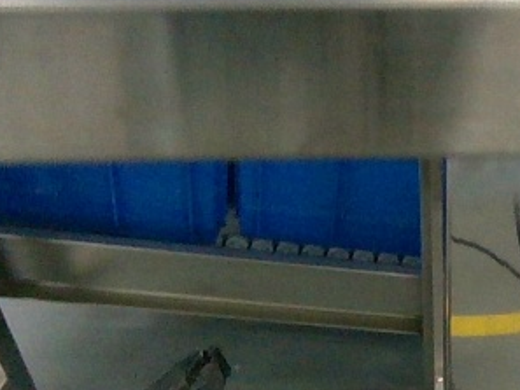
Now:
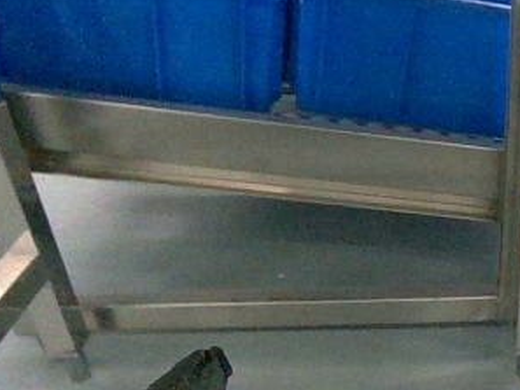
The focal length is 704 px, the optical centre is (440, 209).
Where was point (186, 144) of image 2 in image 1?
[139, 273]
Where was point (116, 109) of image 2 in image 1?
[75, 246]
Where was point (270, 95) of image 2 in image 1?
[216, 225]
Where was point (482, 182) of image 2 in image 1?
[405, 302]
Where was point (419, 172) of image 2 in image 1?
[349, 294]
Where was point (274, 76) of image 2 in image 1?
[218, 208]
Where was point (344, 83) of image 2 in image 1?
[281, 214]
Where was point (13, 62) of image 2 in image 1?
out of view
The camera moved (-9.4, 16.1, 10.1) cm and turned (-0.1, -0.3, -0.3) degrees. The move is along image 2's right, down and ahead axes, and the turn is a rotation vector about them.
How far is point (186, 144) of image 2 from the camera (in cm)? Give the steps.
Same point in image 1: (139, 273)
Lens distortion: small
Without the rotation = (139, 273) rotated by (0.1, 0.3, 0.3) degrees = (143, 270)
Disparity in y = 270 - 144 = 126 px
Pixels from centre = 270 - 209 = 61 px
Depth = (focal length * move down - pixels from centre * move ahead) / disparity = (704 * 16.1 - 61 * 10.1) / 126 = (11334.4 - 616.1) / 126 = 10718.3 / 126 = 85.1 cm
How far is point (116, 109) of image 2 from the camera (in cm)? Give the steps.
Same point in image 1: (75, 246)
Lens distortion: small
Without the rotation = (75, 246) rotated by (0.1, 0.3, 0.3) degrees = (80, 243)
Disparity in y = 243 - 109 = 134 px
Pixels from centre = 243 - 209 = 34 px
Depth = (focal length * move down - pixels from centre * move ahead) / disparity = (704 * 16.1 - 34 * 10.1) / 134 = (11334.4 - 343.4) / 134 = 10991 / 134 = 82.0 cm
